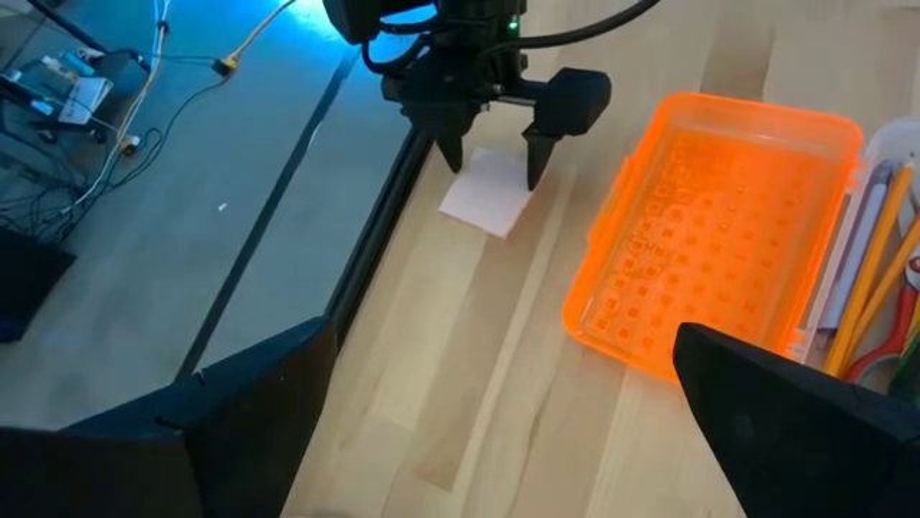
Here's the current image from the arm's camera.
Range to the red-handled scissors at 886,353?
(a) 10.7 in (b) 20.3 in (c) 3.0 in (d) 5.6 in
a
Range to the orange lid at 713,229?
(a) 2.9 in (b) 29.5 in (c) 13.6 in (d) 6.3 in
c
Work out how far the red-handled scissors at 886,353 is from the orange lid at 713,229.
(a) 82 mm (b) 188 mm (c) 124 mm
c
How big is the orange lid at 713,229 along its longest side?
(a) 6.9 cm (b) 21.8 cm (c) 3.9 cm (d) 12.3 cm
b
